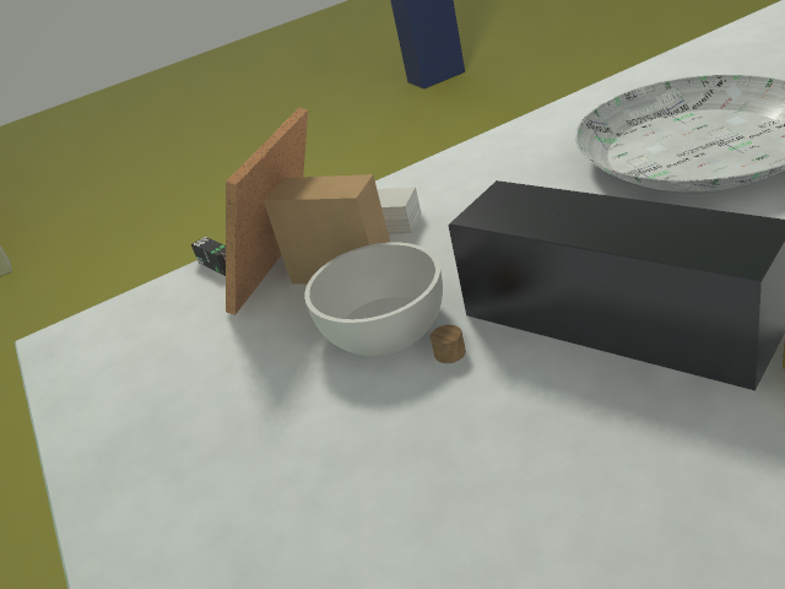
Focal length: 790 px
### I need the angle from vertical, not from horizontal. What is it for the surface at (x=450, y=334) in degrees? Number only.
89

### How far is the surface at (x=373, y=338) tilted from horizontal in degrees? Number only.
81

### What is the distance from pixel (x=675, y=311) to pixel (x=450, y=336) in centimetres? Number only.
16.9

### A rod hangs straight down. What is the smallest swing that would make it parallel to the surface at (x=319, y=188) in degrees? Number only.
90

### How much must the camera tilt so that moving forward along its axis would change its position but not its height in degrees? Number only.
33

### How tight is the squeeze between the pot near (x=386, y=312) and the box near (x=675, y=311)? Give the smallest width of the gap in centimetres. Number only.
1.4

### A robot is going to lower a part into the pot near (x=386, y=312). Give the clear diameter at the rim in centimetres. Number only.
10.7

